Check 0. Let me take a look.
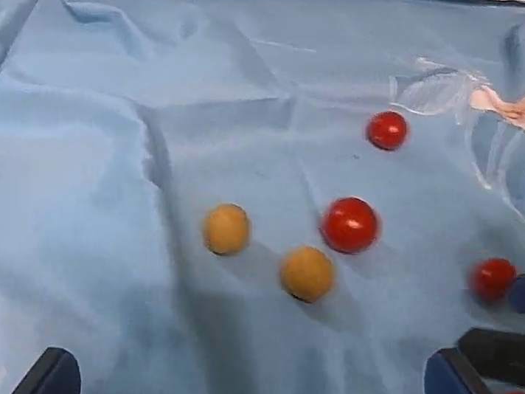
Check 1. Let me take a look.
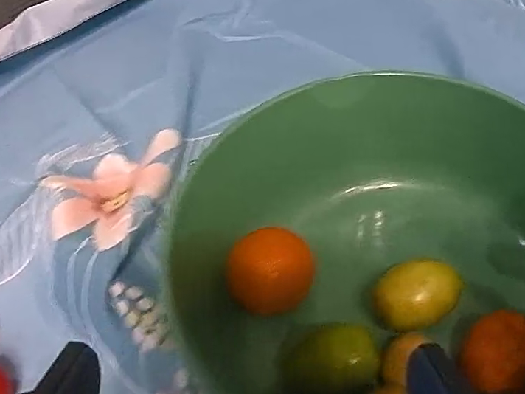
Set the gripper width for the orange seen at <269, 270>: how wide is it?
4.4 centimeters

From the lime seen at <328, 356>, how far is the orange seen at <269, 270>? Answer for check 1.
5.0 centimeters

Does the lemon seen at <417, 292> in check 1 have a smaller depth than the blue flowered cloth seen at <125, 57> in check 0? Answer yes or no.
yes

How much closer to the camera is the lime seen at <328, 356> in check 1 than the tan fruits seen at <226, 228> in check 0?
4.3 centimeters

